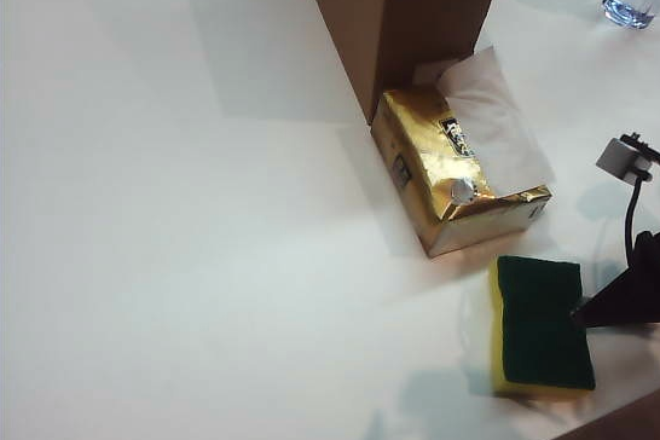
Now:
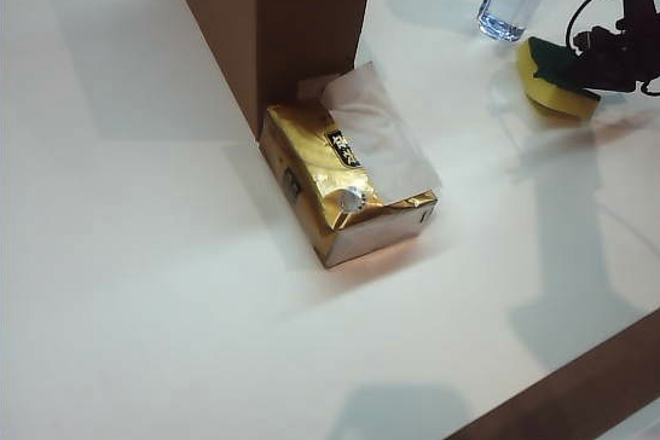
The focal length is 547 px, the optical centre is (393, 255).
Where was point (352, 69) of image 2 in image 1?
[472, 54]
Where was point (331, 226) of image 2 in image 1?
[440, 216]
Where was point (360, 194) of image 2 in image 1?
[472, 184]
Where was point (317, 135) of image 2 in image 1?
[431, 122]
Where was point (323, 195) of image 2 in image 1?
[433, 183]
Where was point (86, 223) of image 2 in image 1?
[207, 196]
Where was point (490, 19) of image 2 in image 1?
[616, 4]
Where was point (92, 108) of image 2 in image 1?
[217, 85]
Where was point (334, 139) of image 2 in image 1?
[448, 127]
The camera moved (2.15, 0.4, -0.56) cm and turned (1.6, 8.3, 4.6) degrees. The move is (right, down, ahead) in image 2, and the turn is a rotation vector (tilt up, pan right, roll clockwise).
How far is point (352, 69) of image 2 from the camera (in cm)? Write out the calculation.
Same point in image 1: (472, 54)
Lens distortion: small
With the camera's turn undone = (472, 54) rotated by (-1.6, -8.3, -4.6) degrees = (376, 70)
Shift in x = 376 - 352 = 24 px
Pixels from centre = 376 - 393 = -17 px
Depth = (focal length × move right - pixels from centre × move ahead) / shift = (547 × 2.15 - (-17) × (-0.56)) / 24 = (1176.05 - 9.52) / 24 = 1166.53 / 24 = 48.6 cm
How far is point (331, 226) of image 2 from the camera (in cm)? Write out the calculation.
Same point in image 1: (440, 216)
Lens distortion: small
With the camera's turn undone = (440, 216) rotated by (-1.6, -8.3, -4.6) degrees = (358, 231)
Shift in x = 358 - 331 = 27 px
Pixels from centre = 358 - 393 = -35 px
Depth = (focal length × move right - pixels from centre × move ahead) / shift = (547 × 2.15 - (-35) × (-0.56)) / 27 = (1176.05 - 19.6) / 27 = 1156.45 / 27 = 42.8 cm
